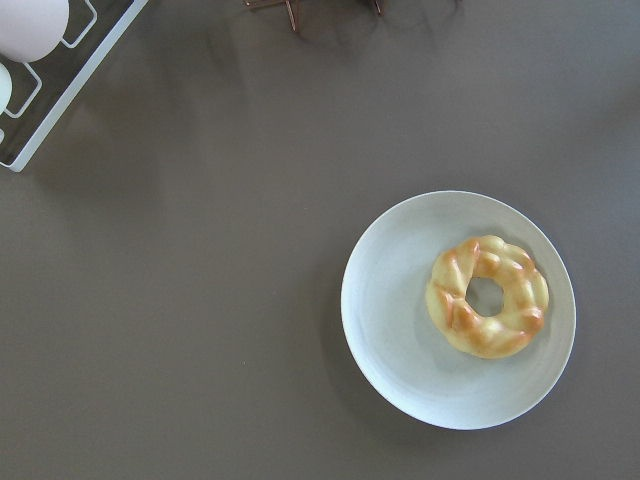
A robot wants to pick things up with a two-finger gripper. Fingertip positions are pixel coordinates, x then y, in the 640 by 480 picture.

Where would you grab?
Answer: [[417, 328], [479, 292]]

